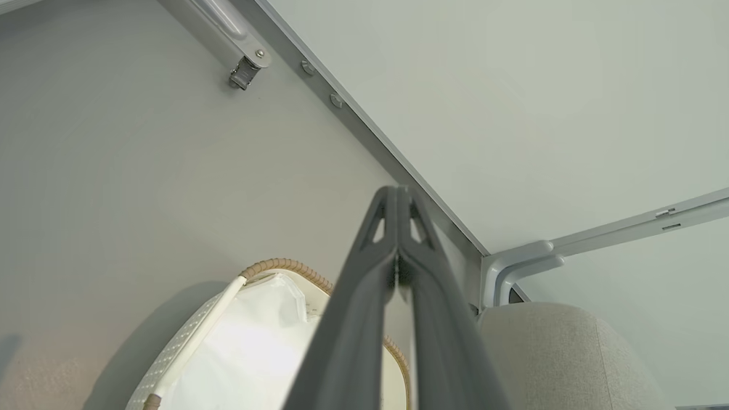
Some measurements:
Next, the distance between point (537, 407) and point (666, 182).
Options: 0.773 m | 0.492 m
0.492 m
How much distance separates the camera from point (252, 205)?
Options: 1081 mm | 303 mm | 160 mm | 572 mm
572 mm
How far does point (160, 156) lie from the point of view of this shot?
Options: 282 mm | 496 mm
496 mm
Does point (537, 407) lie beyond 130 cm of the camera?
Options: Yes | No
No
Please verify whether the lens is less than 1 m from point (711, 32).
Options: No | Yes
Yes
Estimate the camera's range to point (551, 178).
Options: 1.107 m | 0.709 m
0.709 m
